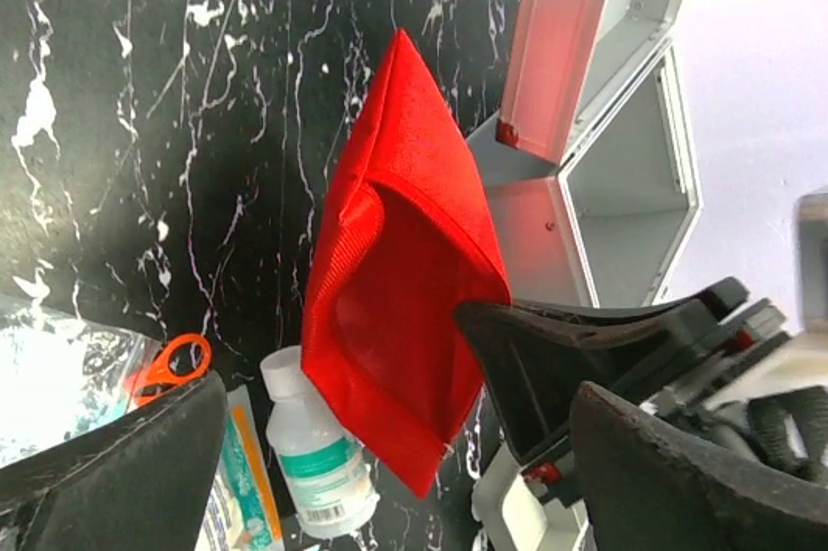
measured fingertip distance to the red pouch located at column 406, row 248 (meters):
0.128
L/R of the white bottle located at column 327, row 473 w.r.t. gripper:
left
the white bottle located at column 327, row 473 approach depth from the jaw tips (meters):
0.057
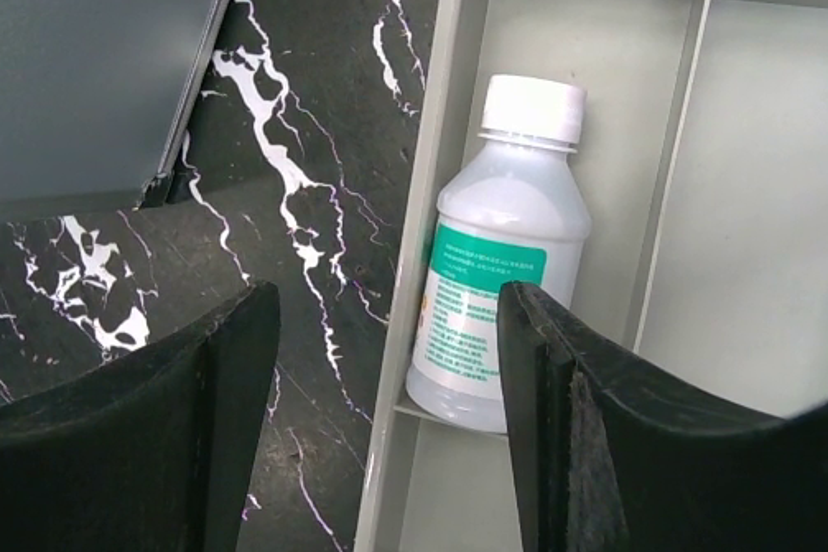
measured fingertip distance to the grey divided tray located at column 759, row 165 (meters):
0.124
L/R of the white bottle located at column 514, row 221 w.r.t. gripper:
right
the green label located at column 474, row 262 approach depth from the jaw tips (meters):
0.022
